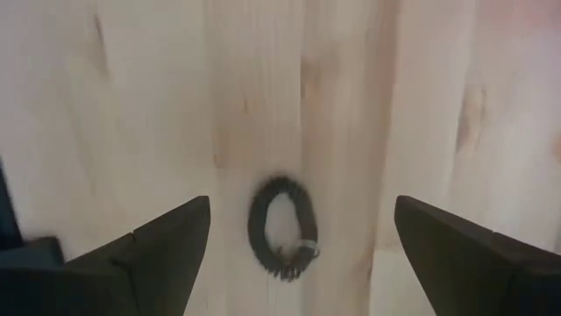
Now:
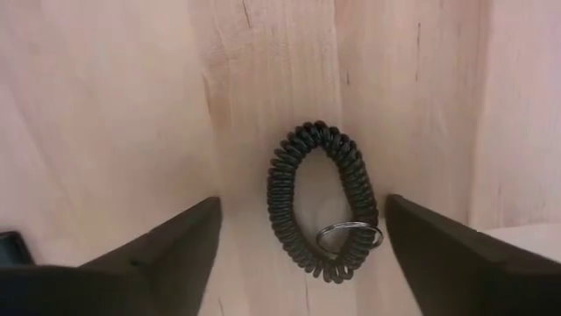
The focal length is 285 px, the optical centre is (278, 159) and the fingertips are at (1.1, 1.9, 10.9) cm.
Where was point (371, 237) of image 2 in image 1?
[312, 252]
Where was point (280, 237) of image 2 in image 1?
[255, 247]
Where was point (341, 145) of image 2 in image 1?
[299, 192]
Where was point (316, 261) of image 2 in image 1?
[276, 266]
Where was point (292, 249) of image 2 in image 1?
[261, 257]
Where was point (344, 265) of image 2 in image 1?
[294, 269]
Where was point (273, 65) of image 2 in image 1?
[259, 137]
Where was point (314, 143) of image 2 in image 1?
[281, 190]
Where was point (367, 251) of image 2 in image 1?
[310, 260]
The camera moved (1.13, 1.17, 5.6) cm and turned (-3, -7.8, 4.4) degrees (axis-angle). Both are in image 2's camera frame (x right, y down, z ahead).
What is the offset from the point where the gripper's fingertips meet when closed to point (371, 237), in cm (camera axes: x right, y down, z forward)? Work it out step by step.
In image 1: (312, 252)
Lens distortion: small
With the camera's turn undone = (312, 252) rotated by (3, 7.8, -4.4) degrees = (358, 234)
Parallax in x = 358 - 371 = -13 px
Pixels from centre = 358 - 278 = 80 px
Depth = (focal length * move right - pixels from centre * move ahead) / parallax = (285 * 1.13 - 80 * 5.6) / (-13) = (322.05 - 448) / (-13) = -125.95 / (-13) = 9.7 cm
Right of the camera = (x - centre x) * depth / focal length = (371 - 278) * 9.7 / 285 = 3.2 cm
Down from the camera = (y - centre y) * depth / focal length = (237 - 159) * 9.7 / 285 = 2.7 cm
From the fingertips = (right, down, depth) - fingertips = (3.2, 2.7, 9.7) - (1.1, 1.9, 10.9) = (2.1, 0.8, -1.2) cm
Between the fingers? maybe
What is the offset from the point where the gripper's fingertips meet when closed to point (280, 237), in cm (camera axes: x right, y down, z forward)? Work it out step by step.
In image 1: (255, 247)
Lens distortion: small
With the camera's turn undone = (255, 247) rotated by (3, 7.8, -4.4) degrees = (300, 231)
Parallax in x = 300 - 280 = 20 px
Pixels from centre = 300 - 278 = 22 px
Depth = (focal length * move right - pixels from centre * move ahead) / parallax = (285 * 1.13 - 22 * 5.6) / 20 = (322.05 - 123.2) / 20 = 198.85 / 20 = 9.9 cm
Right of the camera = (x - centre x) * depth / focal length = (280 - 278) * 9.9 / 285 = 0.1 cm
Down from the camera = (y - centre y) * depth / focal length = (237 - 159) * 9.9 / 285 = 2.7 cm
From the fingertips = (right, down, depth) - fingertips = (0.1, 2.7, 9.9) - (1.1, 1.9, 10.9) = (-1.0, 0.8, -1.0) cm
Between the fingers? yes
